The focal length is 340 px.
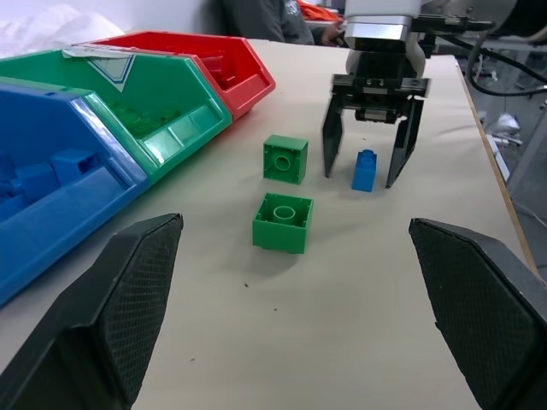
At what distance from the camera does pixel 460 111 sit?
0.401 meters

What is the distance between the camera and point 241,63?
372 mm

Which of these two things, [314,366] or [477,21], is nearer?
[314,366]

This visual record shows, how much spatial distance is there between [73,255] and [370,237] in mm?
175

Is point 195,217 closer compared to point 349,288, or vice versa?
point 349,288

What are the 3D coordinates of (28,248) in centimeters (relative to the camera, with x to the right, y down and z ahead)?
(-10.7, 1.9, 14.6)

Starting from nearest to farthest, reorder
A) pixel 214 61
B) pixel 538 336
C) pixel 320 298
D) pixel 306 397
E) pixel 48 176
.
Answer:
pixel 538 336 → pixel 306 397 → pixel 320 298 → pixel 48 176 → pixel 214 61

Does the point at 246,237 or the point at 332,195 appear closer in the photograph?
the point at 246,237

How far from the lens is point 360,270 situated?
0.611 ft

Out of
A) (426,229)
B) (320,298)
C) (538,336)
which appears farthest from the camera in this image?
(320,298)

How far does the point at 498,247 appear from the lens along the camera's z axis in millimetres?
72

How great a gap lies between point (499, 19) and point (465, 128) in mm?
131

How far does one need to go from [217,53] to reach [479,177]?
270 mm

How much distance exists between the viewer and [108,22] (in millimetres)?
569

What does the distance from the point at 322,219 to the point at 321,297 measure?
6.6 centimetres

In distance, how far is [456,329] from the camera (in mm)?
77

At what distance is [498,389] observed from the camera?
6.3 cm

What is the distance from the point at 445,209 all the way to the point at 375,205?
0.049 metres

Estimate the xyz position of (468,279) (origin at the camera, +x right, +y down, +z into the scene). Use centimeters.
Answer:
(4.3, 1.6, 7.3)

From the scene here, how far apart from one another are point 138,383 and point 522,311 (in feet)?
0.247

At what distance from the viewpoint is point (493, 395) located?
6.5 centimetres

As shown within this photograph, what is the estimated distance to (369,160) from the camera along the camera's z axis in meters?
0.246

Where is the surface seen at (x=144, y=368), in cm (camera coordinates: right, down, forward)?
(-2.8, 3.6, 7.3)
